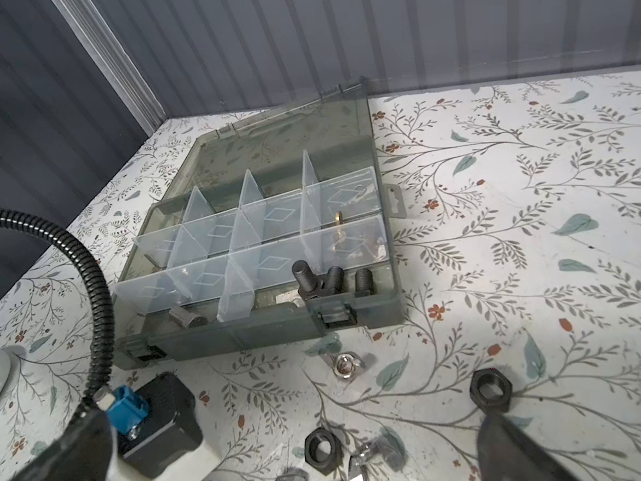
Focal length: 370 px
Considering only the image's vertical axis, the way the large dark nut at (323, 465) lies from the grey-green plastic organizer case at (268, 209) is down.
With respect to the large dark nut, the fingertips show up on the left side of the frame.
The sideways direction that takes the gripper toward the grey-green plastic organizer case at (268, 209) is left.
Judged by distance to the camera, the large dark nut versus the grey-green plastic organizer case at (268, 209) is closer.
